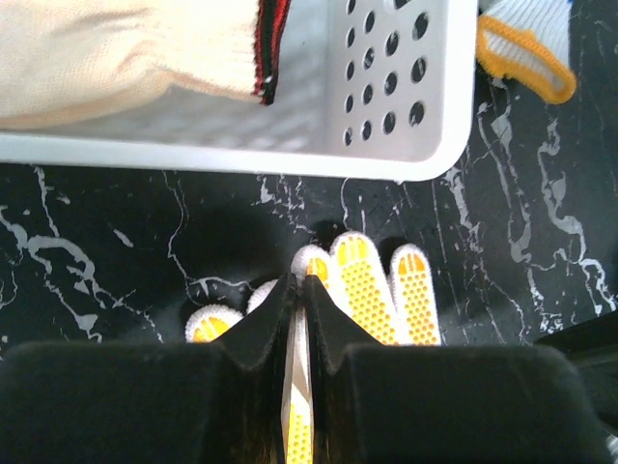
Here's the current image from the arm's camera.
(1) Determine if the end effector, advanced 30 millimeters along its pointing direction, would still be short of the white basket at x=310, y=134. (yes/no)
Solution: yes
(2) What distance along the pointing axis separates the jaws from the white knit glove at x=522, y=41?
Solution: approx. 118 millimeters
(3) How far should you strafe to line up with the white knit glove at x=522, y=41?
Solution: 113 millimeters right
